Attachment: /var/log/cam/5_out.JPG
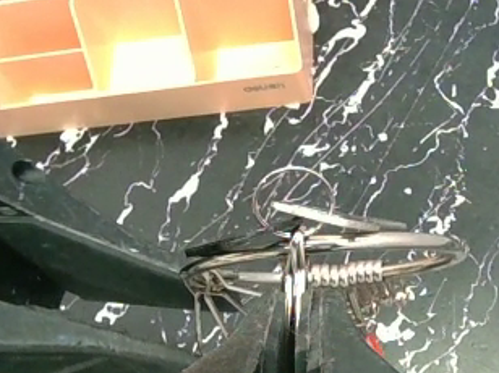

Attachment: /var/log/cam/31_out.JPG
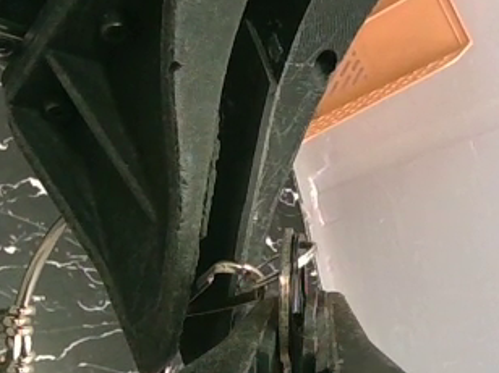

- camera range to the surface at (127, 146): 15.6cm
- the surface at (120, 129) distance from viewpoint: 15.7cm
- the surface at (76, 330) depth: 55.8cm
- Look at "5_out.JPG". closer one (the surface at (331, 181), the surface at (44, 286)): the surface at (44, 286)
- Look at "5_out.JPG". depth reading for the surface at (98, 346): 19.4cm
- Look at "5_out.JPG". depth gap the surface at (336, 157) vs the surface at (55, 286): 22.3cm
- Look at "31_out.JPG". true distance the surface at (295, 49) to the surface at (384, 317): 68.3cm
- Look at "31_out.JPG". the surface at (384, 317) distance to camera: 78.6cm
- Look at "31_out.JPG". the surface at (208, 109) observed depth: 14.3cm
